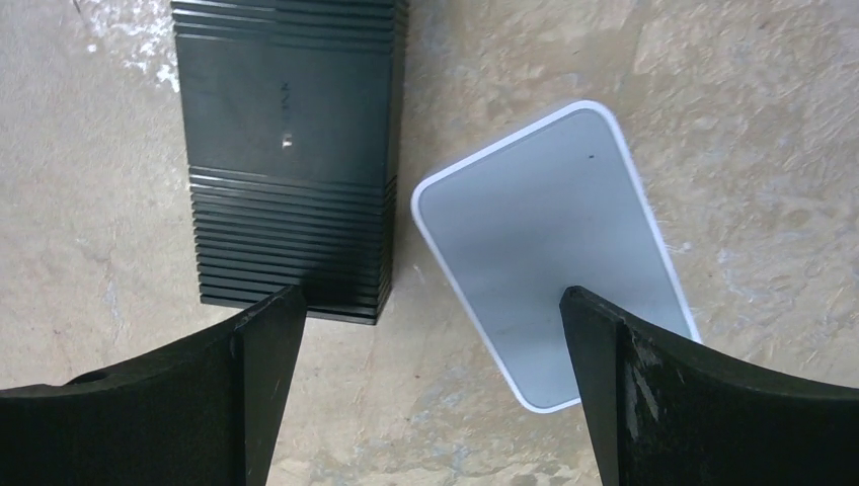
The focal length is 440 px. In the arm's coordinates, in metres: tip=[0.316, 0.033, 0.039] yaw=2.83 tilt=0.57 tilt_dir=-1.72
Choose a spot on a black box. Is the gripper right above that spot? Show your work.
Black box: pixel (291, 63)
Going straight down, the gripper lands at: (440, 293)
Offset right in the image ≈ -0.040 m
Offset up in the image ≈ 0.083 m
Image right, in the arm's axes = (cos(yaw), sin(yaw)) = (cos(2.83), sin(2.83)) = (-0.952, 0.307)
Image up, in the arm's axes = (-sin(yaw), cos(yaw)) = (-0.307, -0.952)
Move = offset right * image right + offset up * image up = -0.040 * (-0.952, 0.307) + 0.083 * (-0.307, -0.952) = (0.013, -0.091) m
Goal = tip + move = (0.316, 0.033) + (0.013, -0.091) = (0.329, -0.058) m
Length of the move = sqrt(0.013^2 + (-0.091)^2) = 0.092 m
Lined up (within 0.02 m)? 0.092 >= 0.02, so no
